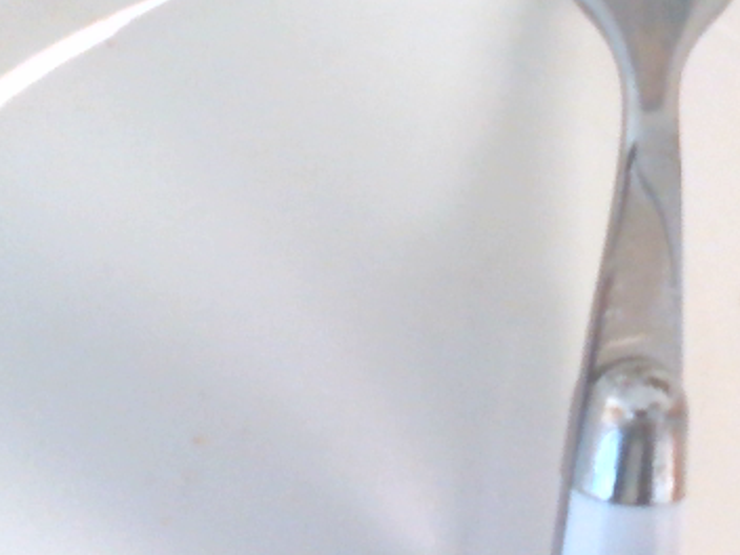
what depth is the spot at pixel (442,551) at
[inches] Maybe 6.1 in.
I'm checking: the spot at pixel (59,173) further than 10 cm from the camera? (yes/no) yes
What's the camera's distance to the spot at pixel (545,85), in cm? Approximately 14.8 cm.
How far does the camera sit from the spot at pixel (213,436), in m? The camera is 0.145 m from the spot at pixel (213,436).
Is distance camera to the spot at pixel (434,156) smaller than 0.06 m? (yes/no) no
